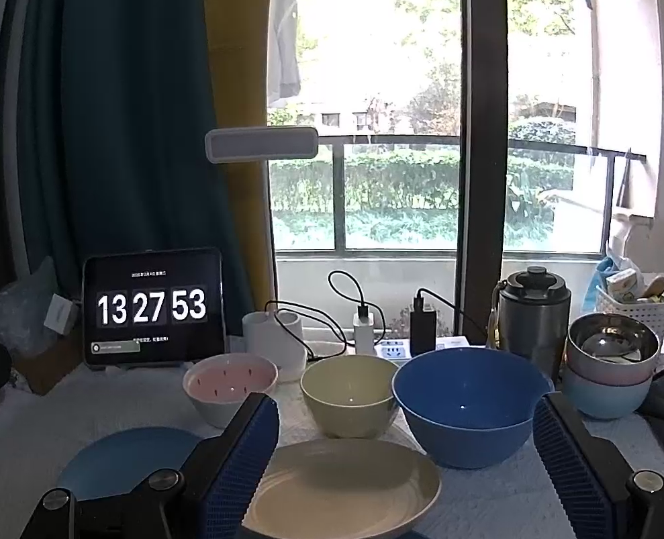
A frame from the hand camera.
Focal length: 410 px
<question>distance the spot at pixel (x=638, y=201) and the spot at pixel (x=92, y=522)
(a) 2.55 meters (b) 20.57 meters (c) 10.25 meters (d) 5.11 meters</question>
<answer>a</answer>
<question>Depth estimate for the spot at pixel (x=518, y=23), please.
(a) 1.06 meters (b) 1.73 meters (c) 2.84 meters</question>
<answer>b</answer>
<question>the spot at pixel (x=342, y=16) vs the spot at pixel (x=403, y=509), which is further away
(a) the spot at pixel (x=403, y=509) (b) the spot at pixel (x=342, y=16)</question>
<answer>b</answer>
